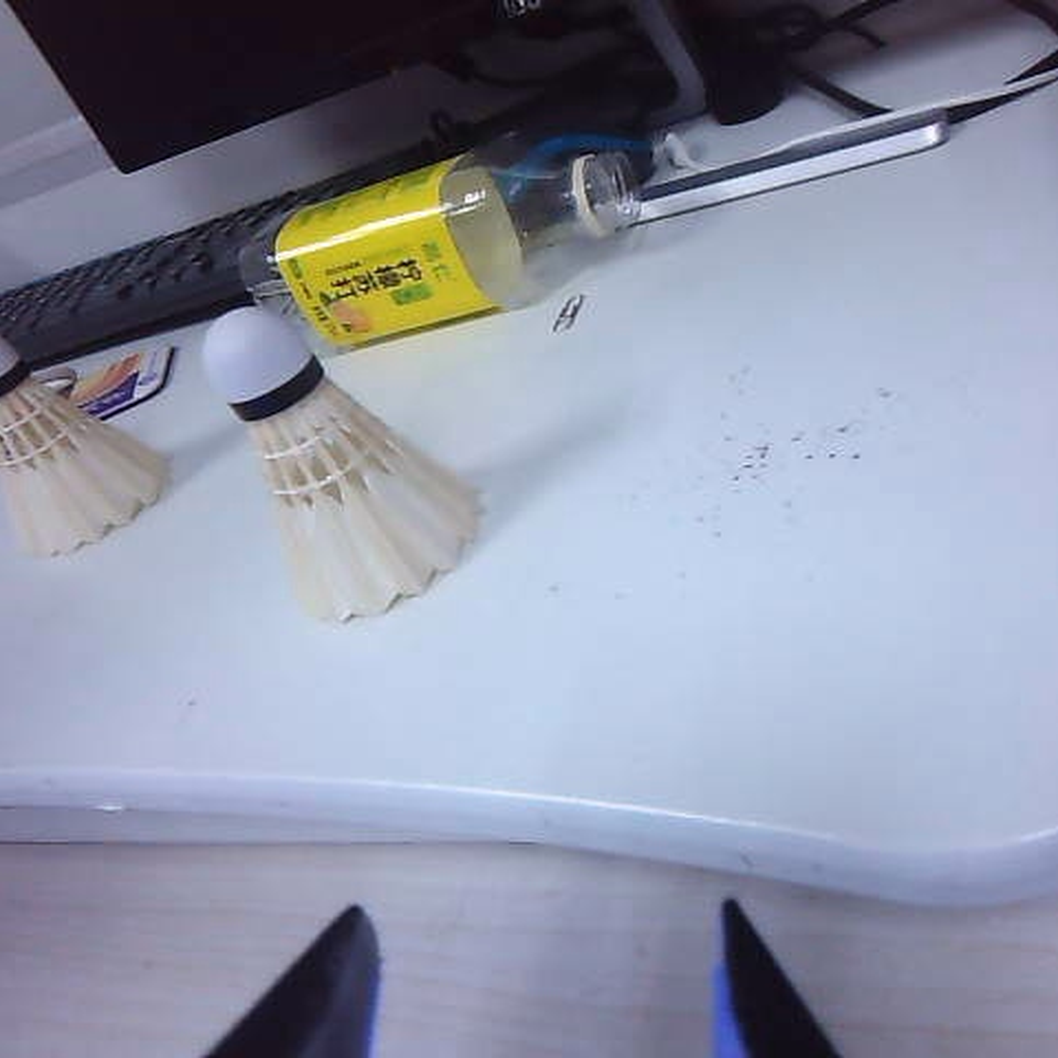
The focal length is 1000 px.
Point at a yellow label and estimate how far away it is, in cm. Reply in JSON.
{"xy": [371, 263], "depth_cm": 41.5}
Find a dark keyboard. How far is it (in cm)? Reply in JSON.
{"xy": [159, 285], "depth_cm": 56.9}
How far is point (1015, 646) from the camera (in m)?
0.199
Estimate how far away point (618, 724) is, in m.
0.222
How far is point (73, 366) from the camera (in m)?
0.591
